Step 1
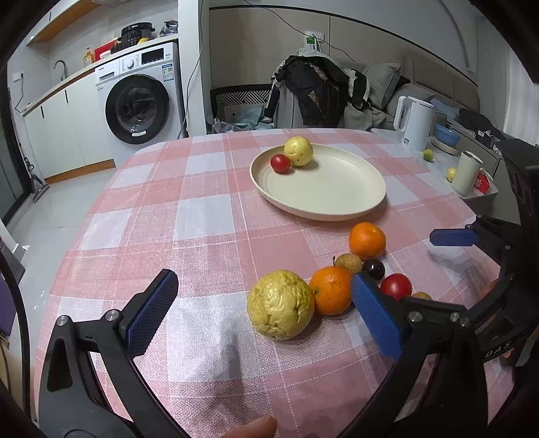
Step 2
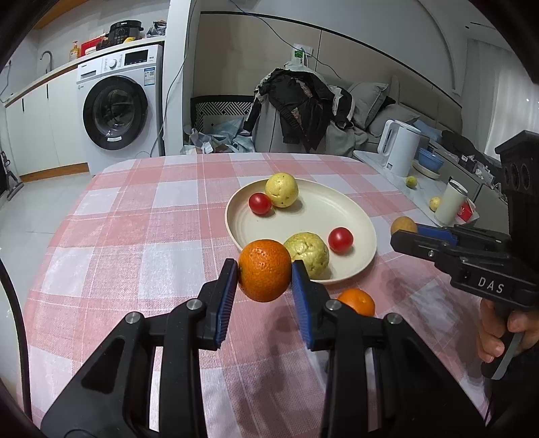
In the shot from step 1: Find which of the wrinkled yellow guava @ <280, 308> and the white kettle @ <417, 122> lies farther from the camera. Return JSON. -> {"result": "white kettle"}
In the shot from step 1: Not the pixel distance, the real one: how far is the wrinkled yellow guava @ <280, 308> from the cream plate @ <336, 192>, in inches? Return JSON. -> {"result_in": 8.1}
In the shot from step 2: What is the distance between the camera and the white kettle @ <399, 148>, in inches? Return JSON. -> {"result_in": 27.7}
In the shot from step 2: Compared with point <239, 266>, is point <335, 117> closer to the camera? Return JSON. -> {"result": false}
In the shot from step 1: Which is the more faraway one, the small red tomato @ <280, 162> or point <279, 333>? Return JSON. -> {"result": "small red tomato @ <280, 162>"}
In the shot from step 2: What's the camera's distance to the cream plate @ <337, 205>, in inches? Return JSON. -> {"result_in": 12.2}
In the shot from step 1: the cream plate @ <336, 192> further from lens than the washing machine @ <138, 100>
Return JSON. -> {"result": false}
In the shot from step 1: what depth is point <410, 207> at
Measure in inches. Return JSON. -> {"result_in": 10.1}
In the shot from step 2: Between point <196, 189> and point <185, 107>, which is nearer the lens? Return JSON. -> {"result": "point <196, 189>"}
